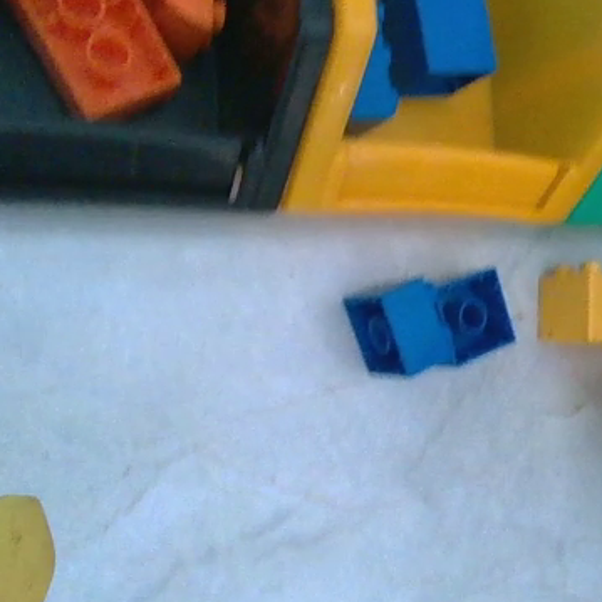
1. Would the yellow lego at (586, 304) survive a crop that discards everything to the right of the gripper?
no
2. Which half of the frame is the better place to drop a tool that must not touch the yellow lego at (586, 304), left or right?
left
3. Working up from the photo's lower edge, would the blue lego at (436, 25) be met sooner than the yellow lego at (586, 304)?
no
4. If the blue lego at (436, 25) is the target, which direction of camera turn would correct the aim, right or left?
right
